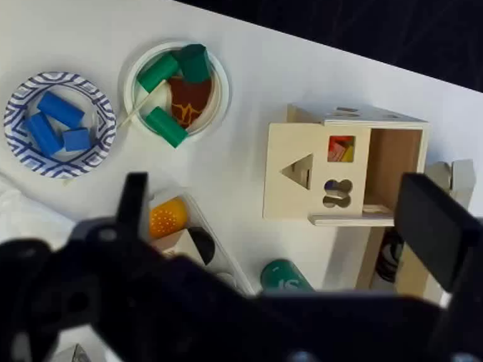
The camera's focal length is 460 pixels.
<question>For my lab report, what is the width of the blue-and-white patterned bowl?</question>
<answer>15.0 cm</answer>
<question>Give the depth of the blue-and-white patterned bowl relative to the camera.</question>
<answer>65.8 cm</answer>
